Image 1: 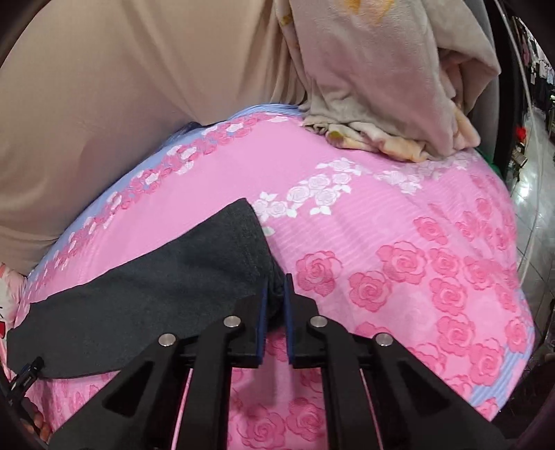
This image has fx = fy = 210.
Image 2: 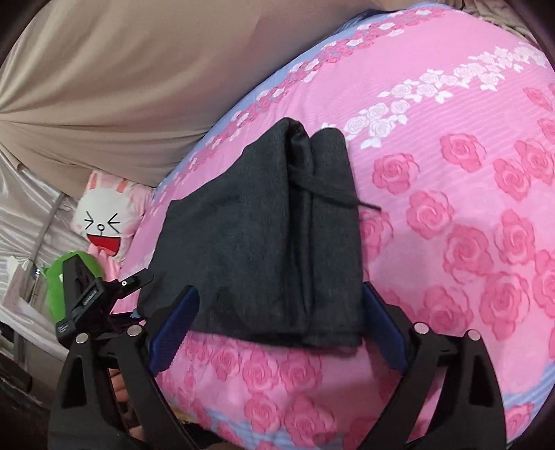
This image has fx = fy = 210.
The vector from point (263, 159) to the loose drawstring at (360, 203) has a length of 3.2 in.
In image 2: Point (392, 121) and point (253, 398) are 9.9 in apart.
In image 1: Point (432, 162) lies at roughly 11.3 in from the camera.
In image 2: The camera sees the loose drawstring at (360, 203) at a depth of 5.5 in.
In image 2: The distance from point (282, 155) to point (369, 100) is 5.2 in.
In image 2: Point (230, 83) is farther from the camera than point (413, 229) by 13.2 in.
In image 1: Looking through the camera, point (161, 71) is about 12.5 in away.
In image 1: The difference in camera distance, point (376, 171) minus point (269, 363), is 6.3 in.
